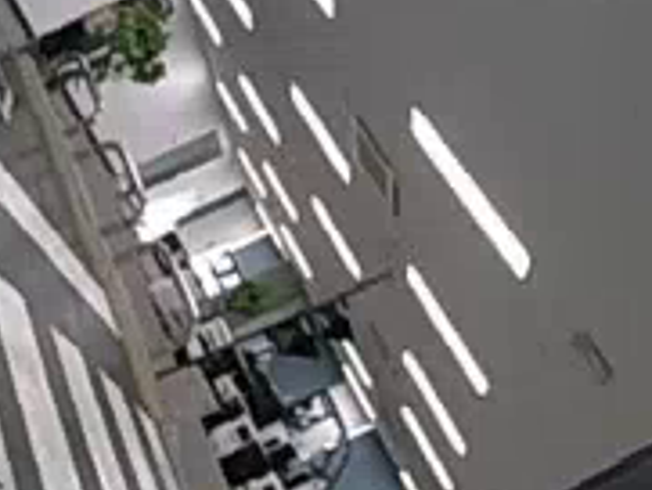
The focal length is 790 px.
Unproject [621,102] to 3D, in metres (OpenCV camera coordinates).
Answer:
(1.093, -0.542, 3.117)

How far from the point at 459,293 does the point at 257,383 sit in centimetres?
357.7

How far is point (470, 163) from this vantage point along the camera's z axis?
15.434 ft

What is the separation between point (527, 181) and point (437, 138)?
0.883m

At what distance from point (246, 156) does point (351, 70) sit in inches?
92.89

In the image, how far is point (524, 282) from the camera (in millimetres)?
4866

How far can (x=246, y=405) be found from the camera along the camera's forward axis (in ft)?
29.804

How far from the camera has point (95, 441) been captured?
4.478 m

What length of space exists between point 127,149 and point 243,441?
3.729 m

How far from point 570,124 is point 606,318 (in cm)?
110.5

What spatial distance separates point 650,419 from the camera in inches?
166.64

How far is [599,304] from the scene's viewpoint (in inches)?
161.36

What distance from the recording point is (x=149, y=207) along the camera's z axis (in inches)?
307.27

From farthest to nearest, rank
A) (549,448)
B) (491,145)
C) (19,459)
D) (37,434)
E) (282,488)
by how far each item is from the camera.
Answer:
(282,488) → (549,448) → (491,145) → (37,434) → (19,459)

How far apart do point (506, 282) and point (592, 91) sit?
79.97 inches

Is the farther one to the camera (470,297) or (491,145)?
(470,297)

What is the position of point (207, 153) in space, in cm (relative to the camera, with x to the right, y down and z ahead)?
(-123.2, -94.4, 792.2)

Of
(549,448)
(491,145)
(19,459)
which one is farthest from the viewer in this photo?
(549,448)

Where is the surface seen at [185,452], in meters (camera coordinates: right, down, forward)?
(-1.303, 1.897, 7.171)

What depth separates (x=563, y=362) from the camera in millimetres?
4877

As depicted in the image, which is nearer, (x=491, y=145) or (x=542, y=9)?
(x=542, y=9)

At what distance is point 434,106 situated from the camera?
4752mm

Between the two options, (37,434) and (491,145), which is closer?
(37,434)
